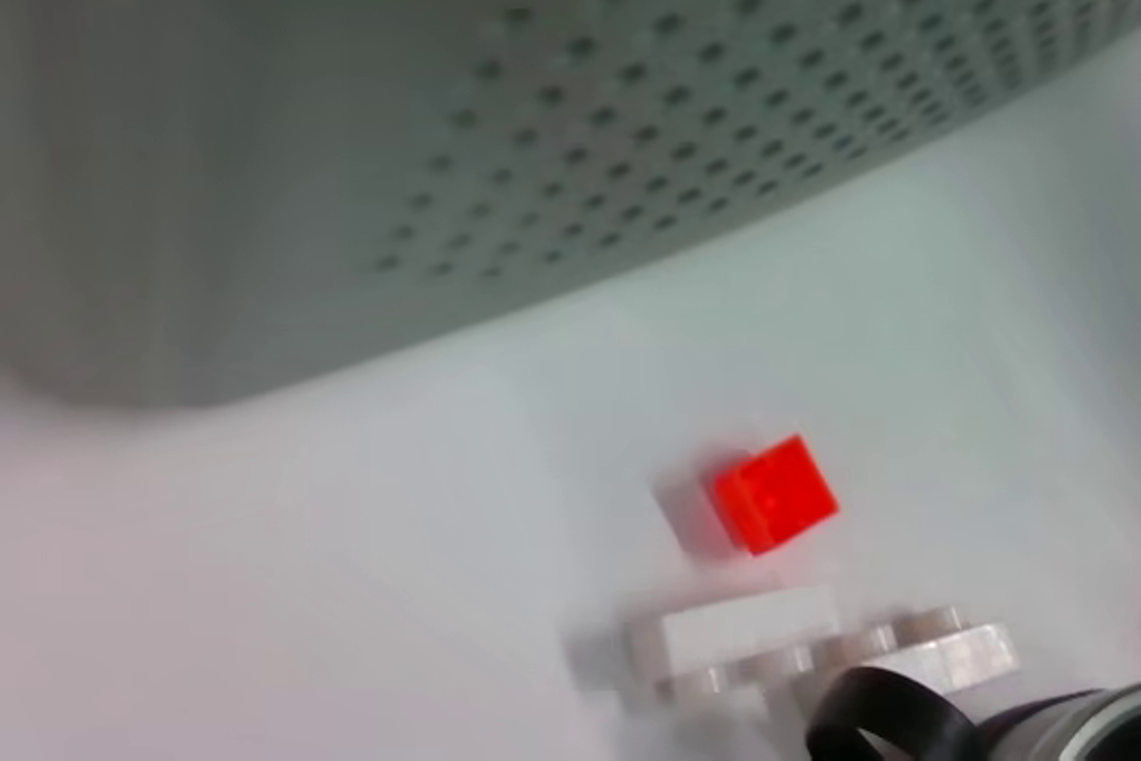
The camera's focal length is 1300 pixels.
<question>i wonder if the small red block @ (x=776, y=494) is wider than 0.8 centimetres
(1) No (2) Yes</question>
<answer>(2) Yes</answer>
